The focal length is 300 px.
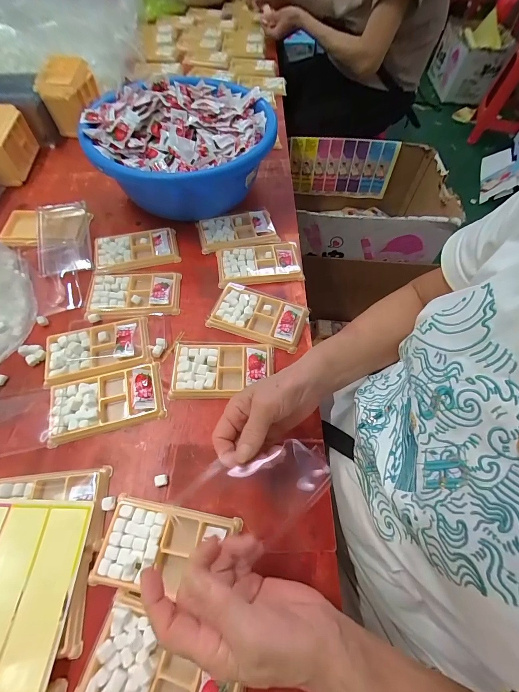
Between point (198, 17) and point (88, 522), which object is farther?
point (198, 17)

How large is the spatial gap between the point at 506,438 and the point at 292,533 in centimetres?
23.7

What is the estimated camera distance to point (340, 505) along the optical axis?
0.363 metres

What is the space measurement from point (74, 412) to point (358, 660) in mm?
363

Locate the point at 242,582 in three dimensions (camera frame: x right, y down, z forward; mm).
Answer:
(-14, 196, 248)

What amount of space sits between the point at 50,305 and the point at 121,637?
462 millimetres

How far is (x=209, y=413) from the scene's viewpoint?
0.384 metres

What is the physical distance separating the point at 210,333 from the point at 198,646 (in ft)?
1.072

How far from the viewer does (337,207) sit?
1089 mm

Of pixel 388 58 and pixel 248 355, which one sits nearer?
pixel 248 355

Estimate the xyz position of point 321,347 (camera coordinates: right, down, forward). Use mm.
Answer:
(67, 2, 323)

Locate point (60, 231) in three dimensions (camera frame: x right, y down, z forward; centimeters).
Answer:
(-33.7, -19.4, 50.7)

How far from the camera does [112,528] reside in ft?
1.017

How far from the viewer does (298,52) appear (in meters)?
1.238

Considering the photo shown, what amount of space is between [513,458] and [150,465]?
13.27 inches

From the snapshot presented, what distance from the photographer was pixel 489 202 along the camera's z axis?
1640 mm

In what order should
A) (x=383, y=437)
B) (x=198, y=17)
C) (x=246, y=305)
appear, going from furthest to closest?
(x=198, y=17) > (x=246, y=305) > (x=383, y=437)

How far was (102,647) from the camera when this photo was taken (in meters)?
0.262

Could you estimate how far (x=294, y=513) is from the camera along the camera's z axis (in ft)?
1.100

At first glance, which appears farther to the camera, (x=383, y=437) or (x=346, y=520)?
(x=346, y=520)

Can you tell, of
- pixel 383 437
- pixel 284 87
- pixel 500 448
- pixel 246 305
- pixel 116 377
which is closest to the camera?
pixel 500 448

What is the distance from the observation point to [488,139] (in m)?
1.914

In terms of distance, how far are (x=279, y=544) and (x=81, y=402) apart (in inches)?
11.23
